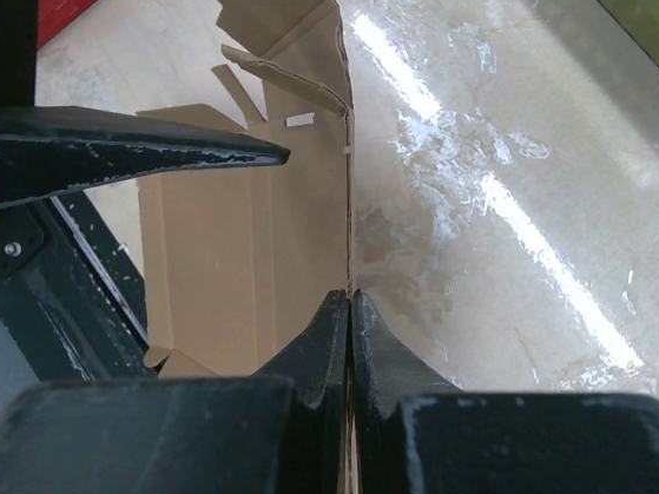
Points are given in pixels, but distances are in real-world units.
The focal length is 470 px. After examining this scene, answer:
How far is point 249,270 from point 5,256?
0.27 m

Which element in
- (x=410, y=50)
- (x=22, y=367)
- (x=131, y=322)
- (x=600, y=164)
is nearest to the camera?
(x=600, y=164)

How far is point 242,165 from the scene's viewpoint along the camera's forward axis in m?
0.14

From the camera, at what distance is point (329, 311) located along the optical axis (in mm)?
117

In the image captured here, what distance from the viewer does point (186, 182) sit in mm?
387

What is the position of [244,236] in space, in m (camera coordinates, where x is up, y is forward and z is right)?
(0.008, 0.366, -0.066)

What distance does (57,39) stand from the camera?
1.453 feet

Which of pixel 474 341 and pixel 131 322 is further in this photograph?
pixel 131 322

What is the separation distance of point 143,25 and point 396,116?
24.5cm

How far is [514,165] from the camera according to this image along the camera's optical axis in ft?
1.10

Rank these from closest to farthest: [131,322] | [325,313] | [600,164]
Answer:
[325,313], [600,164], [131,322]

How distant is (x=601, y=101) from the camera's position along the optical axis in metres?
0.32

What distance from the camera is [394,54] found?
357 millimetres

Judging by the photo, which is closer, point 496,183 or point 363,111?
point 496,183

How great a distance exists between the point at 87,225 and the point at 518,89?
1.295ft

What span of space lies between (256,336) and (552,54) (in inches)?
12.16

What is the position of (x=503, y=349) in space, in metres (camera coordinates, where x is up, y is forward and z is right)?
(-0.078, 0.345, 0.132)

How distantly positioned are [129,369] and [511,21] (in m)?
0.43

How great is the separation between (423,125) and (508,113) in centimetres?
6.3

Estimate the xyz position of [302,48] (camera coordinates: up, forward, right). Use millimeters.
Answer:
(73, 171, -10)

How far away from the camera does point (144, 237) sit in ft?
1.37

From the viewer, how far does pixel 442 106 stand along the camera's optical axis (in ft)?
1.15

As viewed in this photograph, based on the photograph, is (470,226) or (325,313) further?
(470,226)
